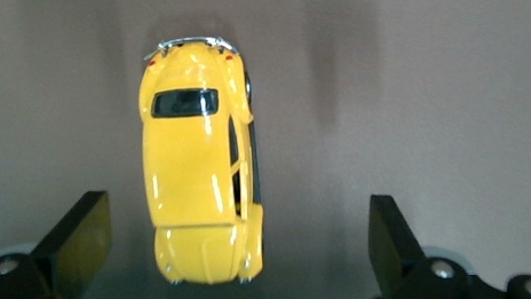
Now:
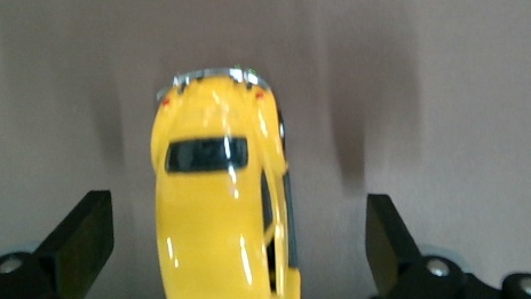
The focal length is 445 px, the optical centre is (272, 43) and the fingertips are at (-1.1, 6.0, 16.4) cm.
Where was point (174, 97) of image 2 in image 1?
[159, 59]
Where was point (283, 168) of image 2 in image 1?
[248, 117]
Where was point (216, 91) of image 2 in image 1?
[194, 54]
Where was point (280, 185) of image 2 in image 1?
[246, 130]
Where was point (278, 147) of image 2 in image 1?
[244, 100]
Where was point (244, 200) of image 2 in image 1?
[215, 140]
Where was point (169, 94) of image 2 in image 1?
[155, 57]
